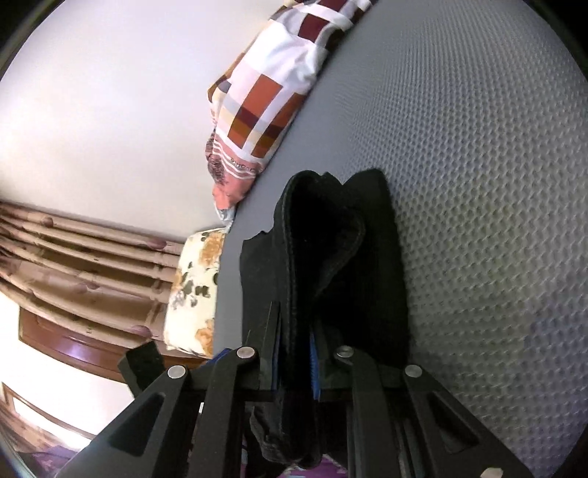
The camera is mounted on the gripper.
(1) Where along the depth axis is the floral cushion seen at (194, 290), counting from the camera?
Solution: 891 millimeters
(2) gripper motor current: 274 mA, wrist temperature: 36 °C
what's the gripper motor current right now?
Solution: the gripper motor current is 274 mA.
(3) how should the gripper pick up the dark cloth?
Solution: pinch a raised fold and lift gently
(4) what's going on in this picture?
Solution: a black gripper is reaching toward a piece of dark fabric on a grey textured surface, with patterned fabric items and brown curtains in the background.
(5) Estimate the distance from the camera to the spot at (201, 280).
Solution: 899 millimeters
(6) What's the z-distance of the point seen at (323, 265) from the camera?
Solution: 118 millimeters
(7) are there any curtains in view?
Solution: yes, there are brownish curtains off to the left.
